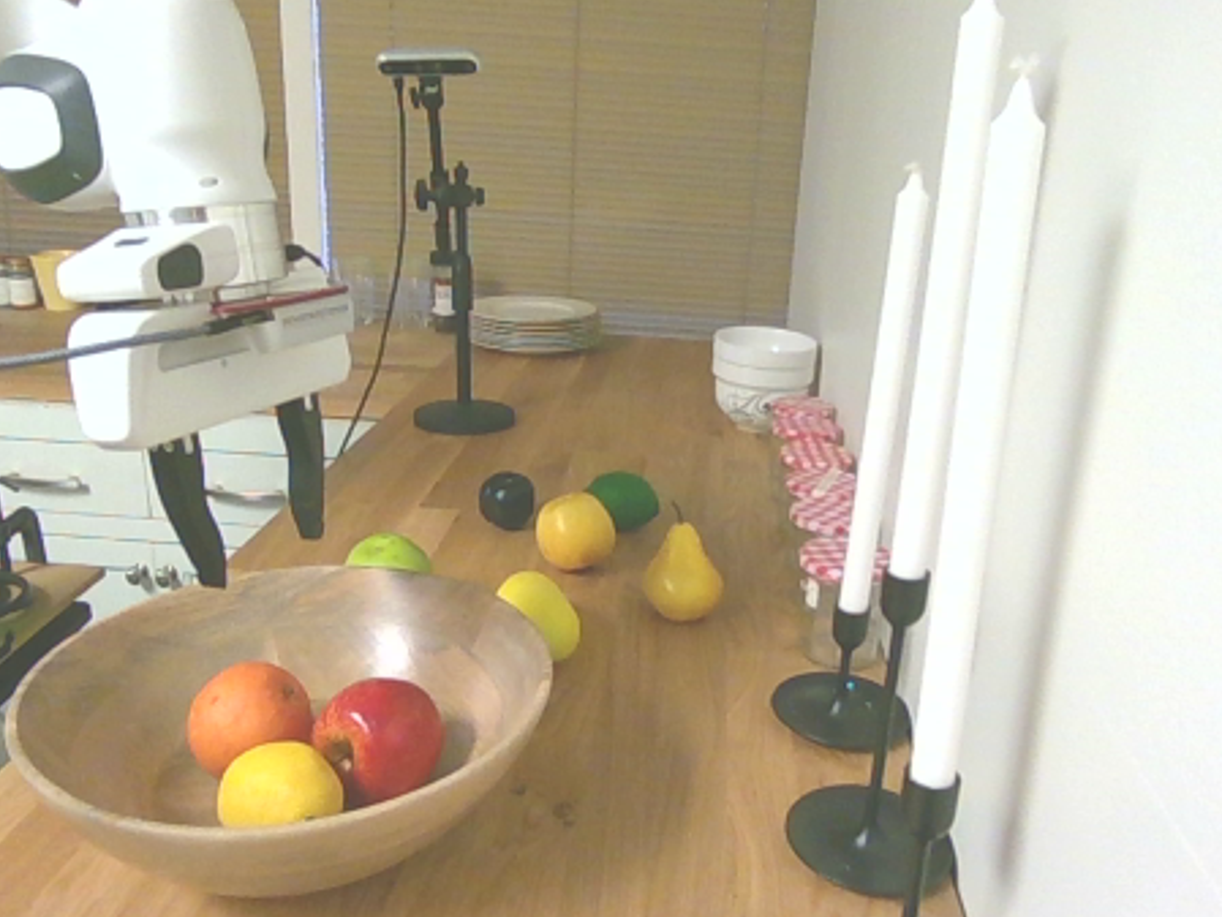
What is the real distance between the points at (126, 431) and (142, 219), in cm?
12.2
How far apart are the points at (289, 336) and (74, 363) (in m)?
0.138
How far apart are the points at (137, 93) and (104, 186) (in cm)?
7.0
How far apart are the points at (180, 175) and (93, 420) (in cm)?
14.2
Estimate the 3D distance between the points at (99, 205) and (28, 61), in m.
0.089
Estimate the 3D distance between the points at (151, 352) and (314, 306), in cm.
14.1
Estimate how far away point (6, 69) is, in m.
0.600
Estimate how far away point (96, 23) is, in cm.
57.4
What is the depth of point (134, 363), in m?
0.560
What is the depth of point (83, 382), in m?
0.566
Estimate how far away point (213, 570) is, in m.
0.636
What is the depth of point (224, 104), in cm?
58.7
